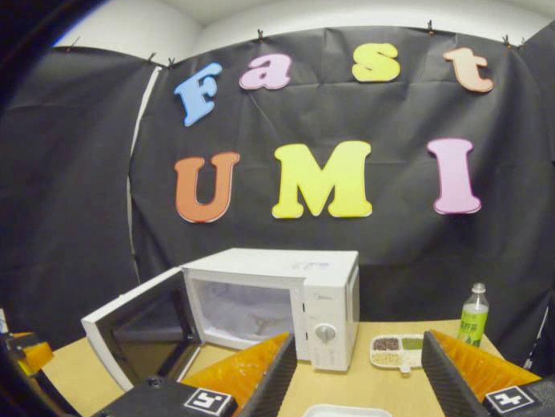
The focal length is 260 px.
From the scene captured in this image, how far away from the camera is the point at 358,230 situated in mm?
823

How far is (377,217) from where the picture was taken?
80.1 cm

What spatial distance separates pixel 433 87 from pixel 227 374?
3.526ft

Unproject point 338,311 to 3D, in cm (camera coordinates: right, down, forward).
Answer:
(10.9, 22.4, 44.5)

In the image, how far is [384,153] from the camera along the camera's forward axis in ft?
2.655

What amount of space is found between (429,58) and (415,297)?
110.5cm

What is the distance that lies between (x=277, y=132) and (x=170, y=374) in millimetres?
925

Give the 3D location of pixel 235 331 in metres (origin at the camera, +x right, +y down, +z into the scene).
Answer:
(-0.137, 0.376, 0.636)

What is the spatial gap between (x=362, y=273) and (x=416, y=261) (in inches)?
7.47

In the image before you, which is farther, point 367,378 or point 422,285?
point 422,285

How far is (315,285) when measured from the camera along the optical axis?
466 millimetres

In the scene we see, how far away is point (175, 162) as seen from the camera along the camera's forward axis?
3.377 ft

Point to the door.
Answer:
[142, 334]

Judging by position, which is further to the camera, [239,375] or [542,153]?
[542,153]

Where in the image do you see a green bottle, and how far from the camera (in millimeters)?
(473, 326), 386 millimeters

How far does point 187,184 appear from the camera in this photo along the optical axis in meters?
1.014

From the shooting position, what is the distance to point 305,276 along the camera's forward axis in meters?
0.527

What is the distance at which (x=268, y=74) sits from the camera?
969 millimetres

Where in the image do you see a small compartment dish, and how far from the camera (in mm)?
[398,348], 505 mm

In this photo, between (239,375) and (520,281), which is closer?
(239,375)
